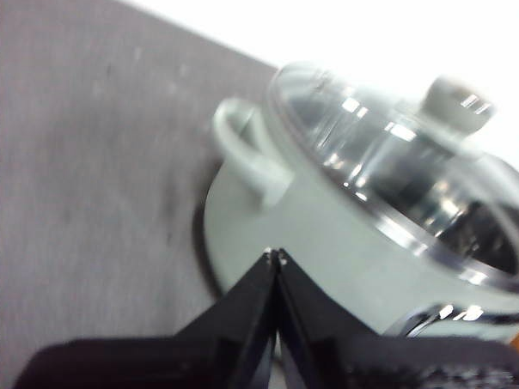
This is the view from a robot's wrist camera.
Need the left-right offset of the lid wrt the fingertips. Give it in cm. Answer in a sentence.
Lining my fingers up with the lid takes a sideways move of 18.5 cm right.
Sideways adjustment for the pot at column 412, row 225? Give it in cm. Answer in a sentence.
The lateral shift required before the jaws line up with the pot is 6.9 cm right.
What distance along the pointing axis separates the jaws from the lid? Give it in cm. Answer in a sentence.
The forward distance from the fingertips along the tool axis to the lid is 19.3 cm.
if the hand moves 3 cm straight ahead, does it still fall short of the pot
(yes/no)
Yes
